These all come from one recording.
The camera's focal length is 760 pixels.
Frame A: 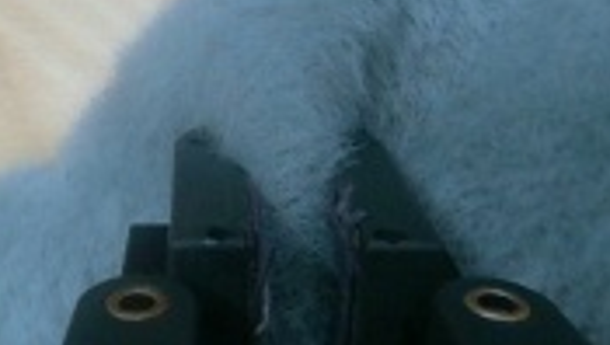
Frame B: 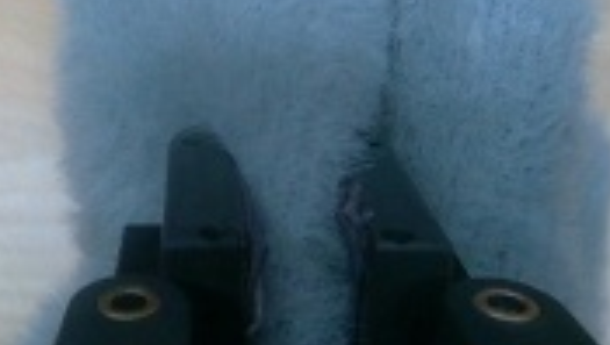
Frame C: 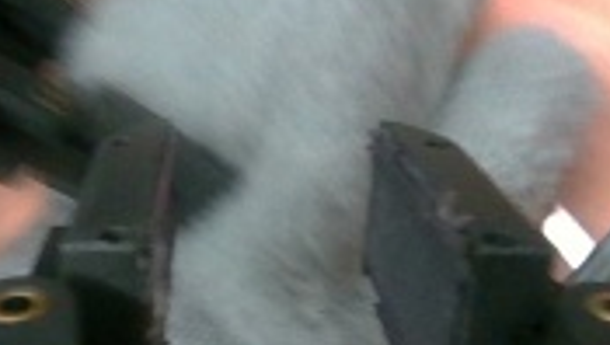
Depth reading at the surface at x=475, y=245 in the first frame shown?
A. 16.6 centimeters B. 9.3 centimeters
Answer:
B.
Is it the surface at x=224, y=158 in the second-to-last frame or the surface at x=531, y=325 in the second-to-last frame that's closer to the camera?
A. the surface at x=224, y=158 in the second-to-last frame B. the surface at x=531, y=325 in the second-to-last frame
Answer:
B.
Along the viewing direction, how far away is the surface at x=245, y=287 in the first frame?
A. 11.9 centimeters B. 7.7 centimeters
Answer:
B.
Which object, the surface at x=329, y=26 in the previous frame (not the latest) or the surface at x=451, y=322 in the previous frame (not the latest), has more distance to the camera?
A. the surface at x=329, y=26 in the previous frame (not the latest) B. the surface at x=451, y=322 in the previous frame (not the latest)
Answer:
A.
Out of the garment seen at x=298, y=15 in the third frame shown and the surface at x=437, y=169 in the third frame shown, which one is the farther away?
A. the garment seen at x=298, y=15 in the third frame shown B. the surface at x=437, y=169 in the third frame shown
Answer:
A.
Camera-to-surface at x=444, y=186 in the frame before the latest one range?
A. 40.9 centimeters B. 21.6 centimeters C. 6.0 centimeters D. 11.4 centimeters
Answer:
D.
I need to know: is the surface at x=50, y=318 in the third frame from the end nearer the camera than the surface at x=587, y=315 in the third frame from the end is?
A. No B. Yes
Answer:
A.
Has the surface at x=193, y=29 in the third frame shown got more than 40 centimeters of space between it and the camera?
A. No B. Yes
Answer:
A.
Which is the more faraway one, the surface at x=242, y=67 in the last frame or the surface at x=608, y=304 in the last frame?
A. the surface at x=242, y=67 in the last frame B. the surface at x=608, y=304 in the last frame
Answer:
A.
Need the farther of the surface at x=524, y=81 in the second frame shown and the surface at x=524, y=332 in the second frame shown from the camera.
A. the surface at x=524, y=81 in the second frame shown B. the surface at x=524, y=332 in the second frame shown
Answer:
A.
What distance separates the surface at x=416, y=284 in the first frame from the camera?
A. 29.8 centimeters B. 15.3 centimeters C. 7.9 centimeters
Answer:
C.
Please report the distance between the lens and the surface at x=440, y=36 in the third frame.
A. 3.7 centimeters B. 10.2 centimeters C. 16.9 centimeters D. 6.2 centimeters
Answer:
C.
